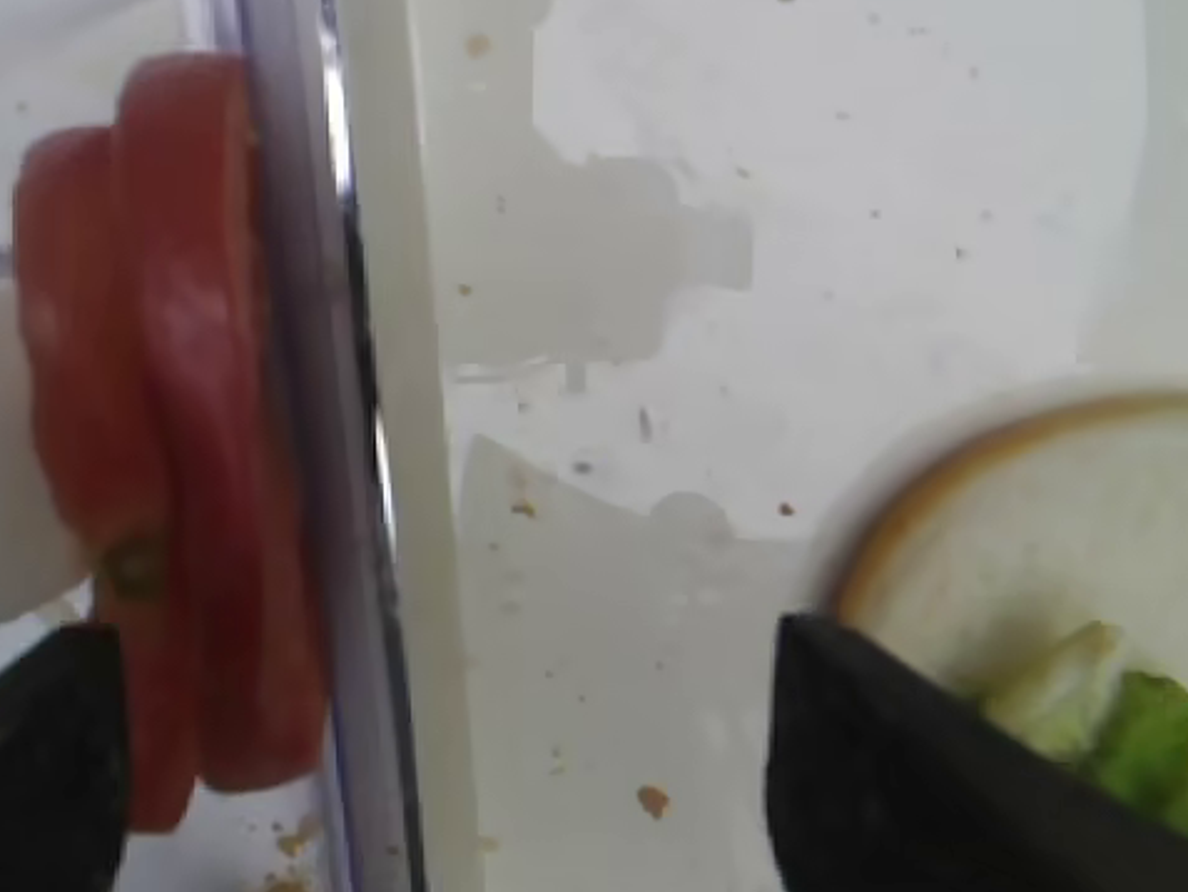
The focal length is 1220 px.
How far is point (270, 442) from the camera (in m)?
0.140
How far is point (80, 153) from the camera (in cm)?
13.5
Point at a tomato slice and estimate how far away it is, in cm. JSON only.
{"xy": [98, 427], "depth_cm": 13.5}
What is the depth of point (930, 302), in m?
0.189
